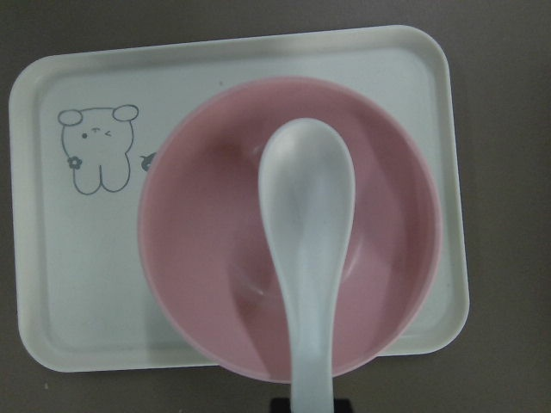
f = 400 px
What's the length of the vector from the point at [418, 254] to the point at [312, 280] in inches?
approximately 2.6 inches
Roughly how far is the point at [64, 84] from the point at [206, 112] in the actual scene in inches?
approximately 6.4 inches
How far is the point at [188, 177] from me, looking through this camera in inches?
approximately 8.0 inches
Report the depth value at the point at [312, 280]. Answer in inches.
approximately 6.4 inches
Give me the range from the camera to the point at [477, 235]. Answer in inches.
approximately 10.7 inches
